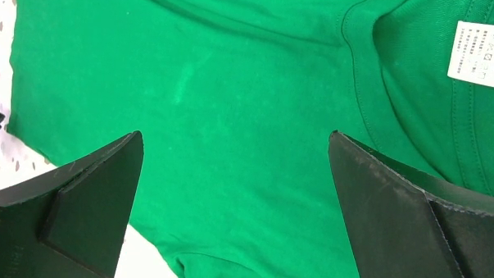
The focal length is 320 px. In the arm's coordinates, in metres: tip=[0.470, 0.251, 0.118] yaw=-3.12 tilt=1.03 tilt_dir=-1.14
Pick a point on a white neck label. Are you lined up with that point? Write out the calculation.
White neck label: pixel (474, 53)
Going straight down, the gripper lands at: (312, 128)
Gap right in the image ≈ 0.095 m
Gap up in the image ≈ 0.044 m
Image right, in the arm's axes = (cos(yaw), sin(yaw)) = (cos(-3.12), sin(-3.12)) = (-1.000, -0.022)
Image up, in the arm's axes = (-sin(yaw), cos(yaw)) = (0.022, -1.000)
Move = gap right × image right + gap up × image up = 0.095 × (-1.000, -0.022) + 0.044 × (0.022, -1.000) = (-0.094, -0.046) m
New position = tip + move = (0.470, 0.251) + (-0.094, -0.046) = (0.376, 0.205) m
Length of the move = √((-0.094)² + (-0.046)²) = 0.105 m
Lined up (within 0.02 m)? 0.105 ≥ 0.02, so no
